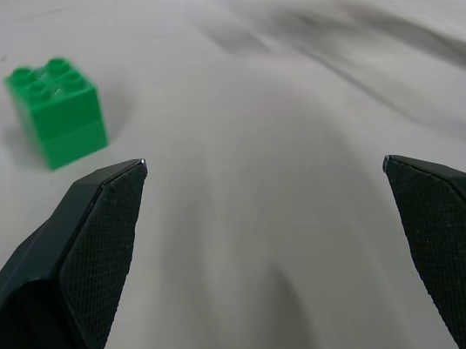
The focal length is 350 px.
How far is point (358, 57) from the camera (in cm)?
28.6
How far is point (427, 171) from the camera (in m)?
0.08
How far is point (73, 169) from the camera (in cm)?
17.2
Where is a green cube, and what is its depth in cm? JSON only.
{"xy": [55, 98], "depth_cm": 14.7}
